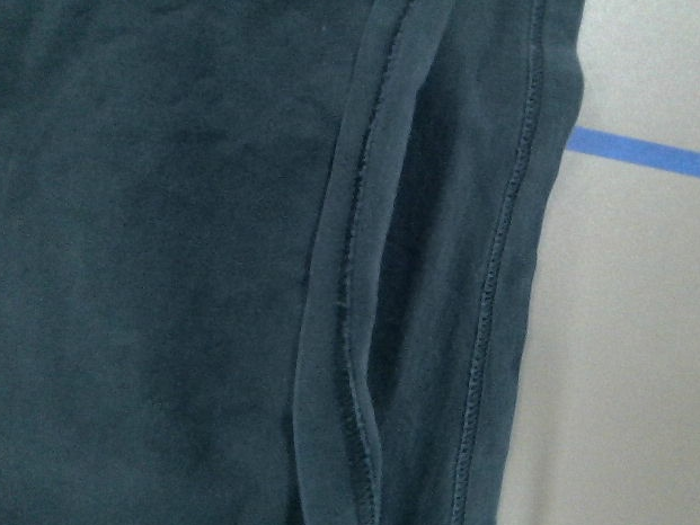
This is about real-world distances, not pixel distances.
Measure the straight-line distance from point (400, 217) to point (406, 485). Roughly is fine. 92 mm
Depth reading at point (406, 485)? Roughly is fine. 178 mm
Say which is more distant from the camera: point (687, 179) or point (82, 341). point (687, 179)
